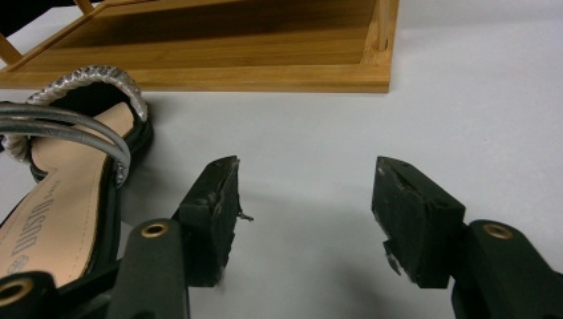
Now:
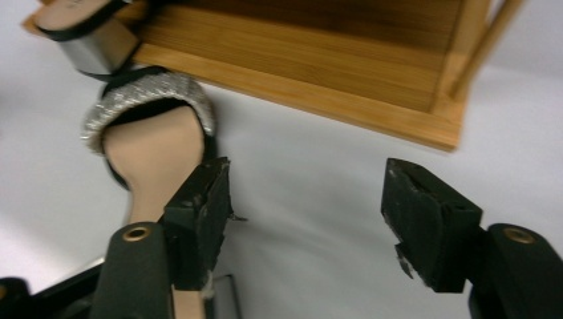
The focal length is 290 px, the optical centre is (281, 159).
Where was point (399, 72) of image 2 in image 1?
[328, 45]
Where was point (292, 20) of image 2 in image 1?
[231, 33]
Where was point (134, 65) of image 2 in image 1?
hidden
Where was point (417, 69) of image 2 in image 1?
[344, 40]
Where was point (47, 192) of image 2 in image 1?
out of view
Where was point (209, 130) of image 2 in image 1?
[141, 115]
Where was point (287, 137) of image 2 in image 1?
[224, 114]
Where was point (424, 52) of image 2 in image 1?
[349, 29]
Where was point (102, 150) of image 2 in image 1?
[28, 152]
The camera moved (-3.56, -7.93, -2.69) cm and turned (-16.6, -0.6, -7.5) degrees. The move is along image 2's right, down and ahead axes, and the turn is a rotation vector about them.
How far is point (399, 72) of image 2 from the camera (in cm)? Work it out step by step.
In image 1: (328, 45)
Lens distortion: small
Corrected for the turn = (328, 45) rotated by (16.6, 0.6, 7.5) degrees = (363, -59)
Shift in y = -59 − 72 = -131 px
Pixels from centre = -59 − 159 = -218 px
Depth = (focal length × move down − pixels from centre × move ahead) / shift = (290 × (-7.93) − (-218) × (-2.69)) / (-131) = (-2299.7 − 586.42) / (-131) = -2886.12 / (-131) = 22.0 cm
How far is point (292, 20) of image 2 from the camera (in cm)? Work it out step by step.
In image 1: (231, 33)
Lens distortion: small
Corrected for the turn = (231, 33) rotated by (16.6, 0.6, 7.5) degrees = (251, -91)
Shift in y = -91 − 20 = -111 px
Pixels from centre = -91 − 159 = -250 px
Depth = (focal length × move down − pixels from centre × move ahead) / shift = (290 × (-7.93) − (-250) × (-2.69)) / (-111) = (-2299.7 − 672.5) / (-111) = -2972.2 / (-111) = 26.8 cm
